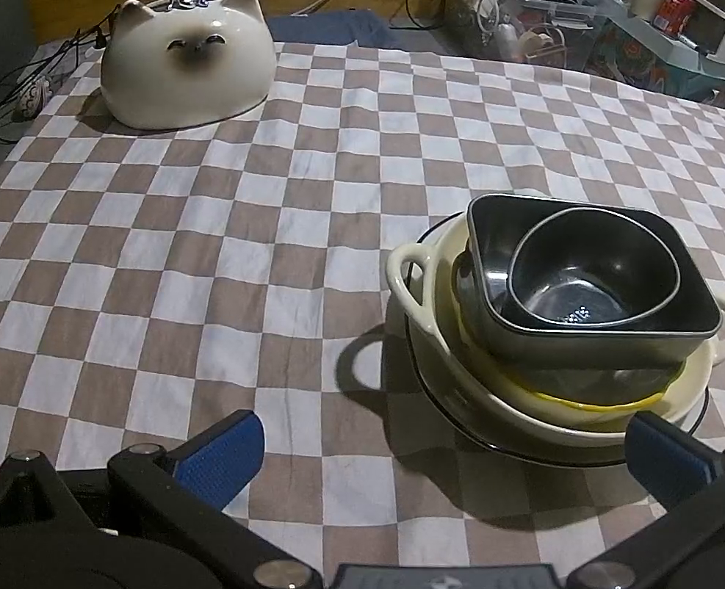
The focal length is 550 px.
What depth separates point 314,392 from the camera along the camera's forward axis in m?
0.318

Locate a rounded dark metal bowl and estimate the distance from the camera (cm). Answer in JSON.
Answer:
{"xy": [593, 277], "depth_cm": 30.4}

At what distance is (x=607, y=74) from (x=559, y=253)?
3.026 feet

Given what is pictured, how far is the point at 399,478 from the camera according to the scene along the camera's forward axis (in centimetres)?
28.4

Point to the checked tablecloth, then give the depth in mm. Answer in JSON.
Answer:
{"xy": [189, 222], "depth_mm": 401}

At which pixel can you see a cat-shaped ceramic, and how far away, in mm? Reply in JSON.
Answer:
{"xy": [189, 76], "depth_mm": 448}

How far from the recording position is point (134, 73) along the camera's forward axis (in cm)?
43.7

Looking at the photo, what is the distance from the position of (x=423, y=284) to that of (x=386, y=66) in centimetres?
39.3

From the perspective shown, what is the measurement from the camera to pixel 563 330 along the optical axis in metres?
0.237

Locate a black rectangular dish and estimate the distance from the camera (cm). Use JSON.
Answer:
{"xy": [593, 340], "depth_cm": 23.9}

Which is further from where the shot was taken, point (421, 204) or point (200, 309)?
point (421, 204)

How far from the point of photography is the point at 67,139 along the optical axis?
0.464 m

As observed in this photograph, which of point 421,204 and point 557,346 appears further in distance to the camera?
point 421,204

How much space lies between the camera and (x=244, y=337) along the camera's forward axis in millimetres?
340

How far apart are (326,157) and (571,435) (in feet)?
1.045

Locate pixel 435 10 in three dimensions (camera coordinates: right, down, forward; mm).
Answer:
(162, -702, 1224)

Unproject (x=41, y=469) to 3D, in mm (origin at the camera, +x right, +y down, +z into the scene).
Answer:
(-60, 31, 85)

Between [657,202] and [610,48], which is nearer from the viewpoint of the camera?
[657,202]

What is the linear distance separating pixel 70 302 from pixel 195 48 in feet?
0.800

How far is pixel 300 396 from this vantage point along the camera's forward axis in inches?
12.41

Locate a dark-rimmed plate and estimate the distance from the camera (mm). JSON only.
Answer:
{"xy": [446, 399], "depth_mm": 277}

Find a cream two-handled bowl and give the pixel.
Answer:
(406, 270)

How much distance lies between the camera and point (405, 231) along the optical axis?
41.5 cm
